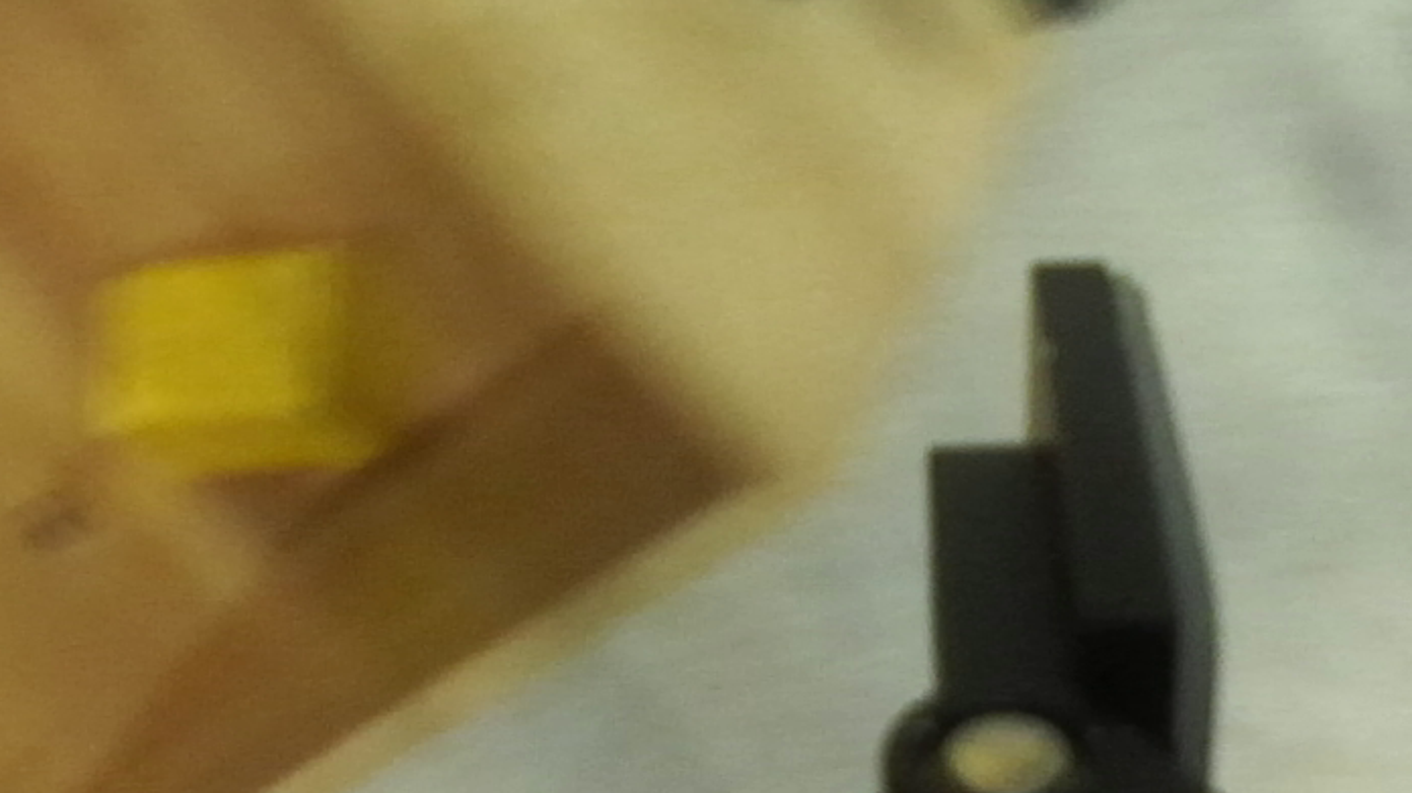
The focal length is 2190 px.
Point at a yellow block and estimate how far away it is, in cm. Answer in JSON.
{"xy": [234, 364], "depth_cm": 36.9}
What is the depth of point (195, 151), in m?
0.39
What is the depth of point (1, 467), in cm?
36.0
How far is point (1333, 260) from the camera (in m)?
0.37
